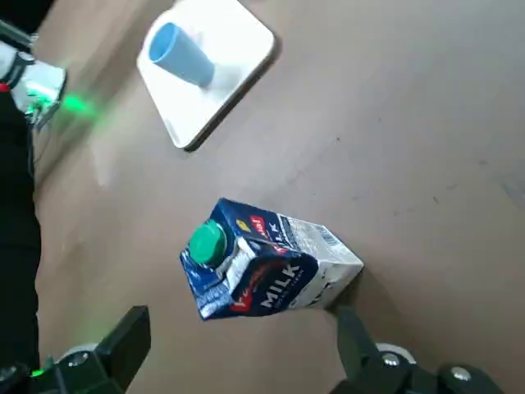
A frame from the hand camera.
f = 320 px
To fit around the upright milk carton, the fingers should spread 0.091 m.
